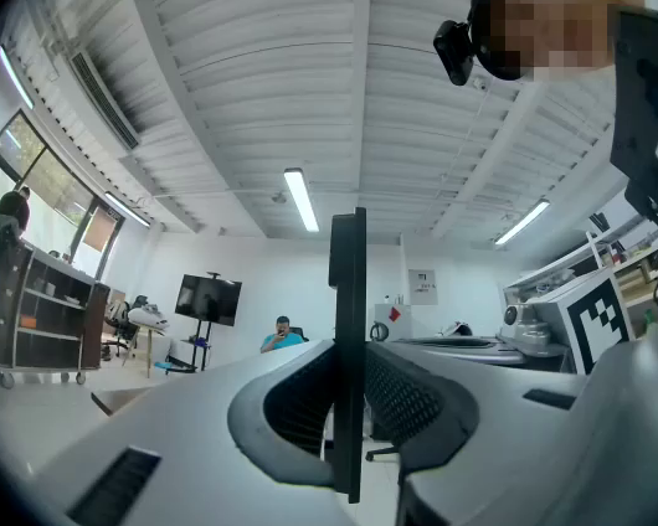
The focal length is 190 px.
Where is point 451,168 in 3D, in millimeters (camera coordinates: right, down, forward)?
(1461, -1133, 1779)

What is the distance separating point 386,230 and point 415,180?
125.7cm

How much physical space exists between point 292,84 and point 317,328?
10.321 ft

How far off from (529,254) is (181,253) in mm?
7994

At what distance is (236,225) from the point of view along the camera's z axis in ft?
12.19

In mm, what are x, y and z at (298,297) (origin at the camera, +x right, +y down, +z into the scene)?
(-521, 585, 3212)

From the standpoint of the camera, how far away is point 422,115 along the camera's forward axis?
132.1cm

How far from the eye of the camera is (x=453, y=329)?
4.781 feet

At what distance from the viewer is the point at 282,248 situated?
360.6 cm

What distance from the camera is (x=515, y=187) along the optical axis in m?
1.77

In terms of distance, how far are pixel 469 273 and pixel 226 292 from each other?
4291 millimetres

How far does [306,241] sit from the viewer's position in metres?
3.63

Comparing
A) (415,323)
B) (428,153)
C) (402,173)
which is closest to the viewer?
(428,153)

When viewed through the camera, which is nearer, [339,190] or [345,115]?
[345,115]

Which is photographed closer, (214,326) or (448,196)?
(448,196)

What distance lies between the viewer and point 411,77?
101.5 centimetres

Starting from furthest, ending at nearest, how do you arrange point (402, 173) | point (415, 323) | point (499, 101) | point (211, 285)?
1. point (211, 285)
2. point (415, 323)
3. point (402, 173)
4. point (499, 101)

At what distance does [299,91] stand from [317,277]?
106.31 inches

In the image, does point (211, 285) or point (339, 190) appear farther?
point (211, 285)

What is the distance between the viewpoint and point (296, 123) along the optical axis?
160.0cm

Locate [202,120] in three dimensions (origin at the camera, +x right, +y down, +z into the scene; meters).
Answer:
(-1.458, -1.504, 1.553)

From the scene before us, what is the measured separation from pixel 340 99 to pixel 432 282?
287.2 cm

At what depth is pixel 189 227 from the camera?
12.076ft
